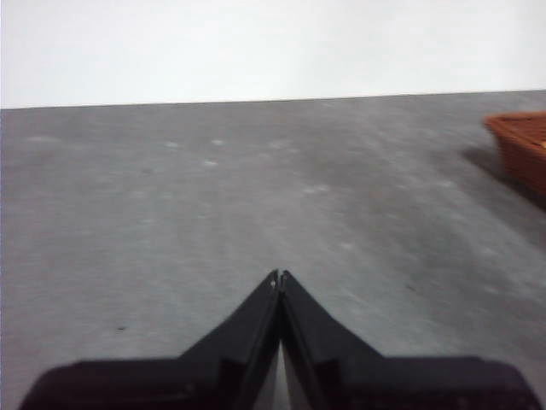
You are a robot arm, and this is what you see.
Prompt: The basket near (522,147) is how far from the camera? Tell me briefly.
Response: The basket near (522,147) sits 42.6 cm from the camera.

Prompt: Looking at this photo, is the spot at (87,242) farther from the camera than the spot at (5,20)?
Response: No.

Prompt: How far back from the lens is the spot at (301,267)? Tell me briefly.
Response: The spot at (301,267) appears at a camera distance of 33.0 cm.

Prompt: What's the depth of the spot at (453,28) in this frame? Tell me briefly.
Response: From the viewpoint of this photo, the spot at (453,28) is 75.9 cm away.

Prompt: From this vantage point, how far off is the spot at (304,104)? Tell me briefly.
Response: The range from the camera to the spot at (304,104) is 72.8 cm.

